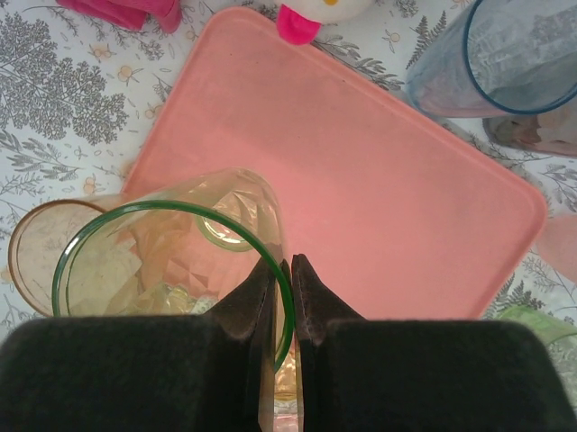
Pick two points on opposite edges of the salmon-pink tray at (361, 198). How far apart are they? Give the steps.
Real span: about 38.5 cm
Edges: (170, 94), (513, 269)
Span in pixels = sqrt((513 - 170)^2 + (269 - 94)^2) = 385 px
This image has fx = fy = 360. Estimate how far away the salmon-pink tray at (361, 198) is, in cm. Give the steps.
Distance = focal length * real span / span in pixels = 360 * 38.5 / 385 = 36.0 cm
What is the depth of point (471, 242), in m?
0.364
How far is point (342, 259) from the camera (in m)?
0.366
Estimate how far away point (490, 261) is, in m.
0.367
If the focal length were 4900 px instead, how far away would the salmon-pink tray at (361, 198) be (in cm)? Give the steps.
Distance = focal length * real span / span in pixels = 4900 * 38.5 / 385 = 490.0 cm
